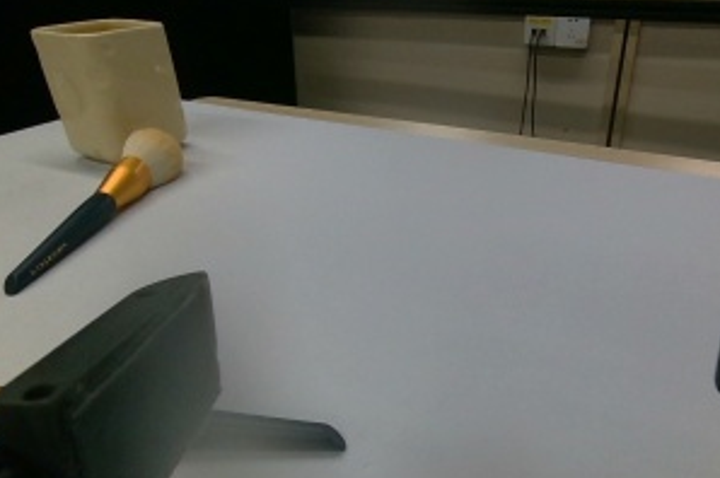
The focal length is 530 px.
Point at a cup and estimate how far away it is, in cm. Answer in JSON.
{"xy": [105, 56], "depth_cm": 40.8}
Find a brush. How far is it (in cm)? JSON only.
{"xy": [148, 167], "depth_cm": 39.8}
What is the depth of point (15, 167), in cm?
45.9
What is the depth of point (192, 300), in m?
0.081
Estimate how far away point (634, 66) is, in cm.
141.9
